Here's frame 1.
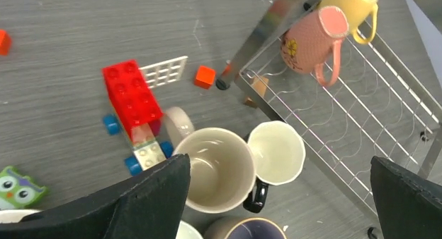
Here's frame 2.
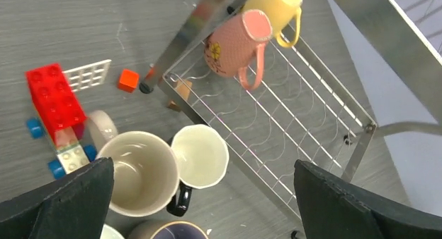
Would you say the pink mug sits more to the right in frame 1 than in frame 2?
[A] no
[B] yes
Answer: B
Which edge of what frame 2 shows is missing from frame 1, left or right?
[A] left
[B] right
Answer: B
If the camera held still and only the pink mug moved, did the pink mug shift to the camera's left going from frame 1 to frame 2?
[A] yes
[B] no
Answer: A
